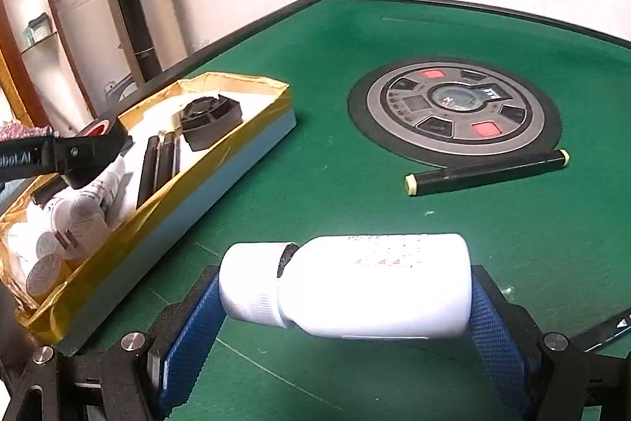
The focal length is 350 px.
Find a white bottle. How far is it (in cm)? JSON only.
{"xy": [371, 287], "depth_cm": 9.4}
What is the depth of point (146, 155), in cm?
27.9
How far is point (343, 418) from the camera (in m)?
0.131
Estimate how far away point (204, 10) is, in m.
1.636
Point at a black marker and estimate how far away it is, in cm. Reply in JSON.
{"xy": [502, 168], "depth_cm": 22.8}
